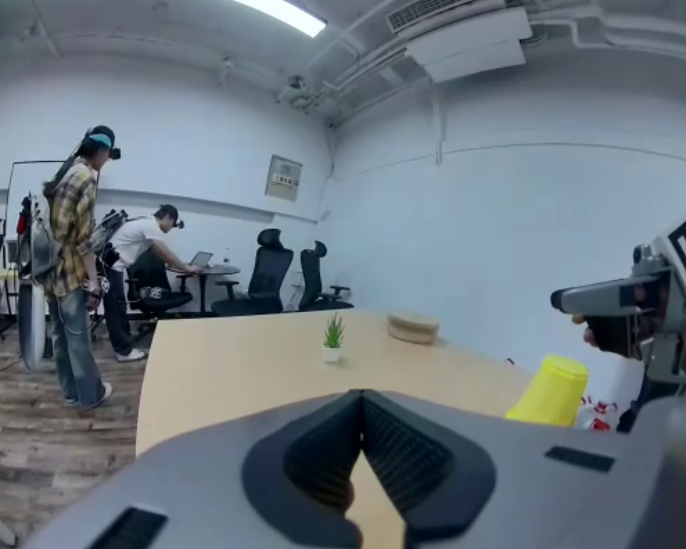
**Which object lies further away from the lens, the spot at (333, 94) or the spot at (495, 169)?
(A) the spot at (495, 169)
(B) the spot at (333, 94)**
B

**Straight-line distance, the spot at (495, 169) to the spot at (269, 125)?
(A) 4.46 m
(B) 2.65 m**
B

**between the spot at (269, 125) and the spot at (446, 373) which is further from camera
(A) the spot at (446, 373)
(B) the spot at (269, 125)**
B

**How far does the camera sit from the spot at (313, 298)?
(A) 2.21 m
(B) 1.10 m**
A

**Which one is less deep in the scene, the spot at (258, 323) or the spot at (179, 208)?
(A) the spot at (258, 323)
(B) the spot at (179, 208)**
A

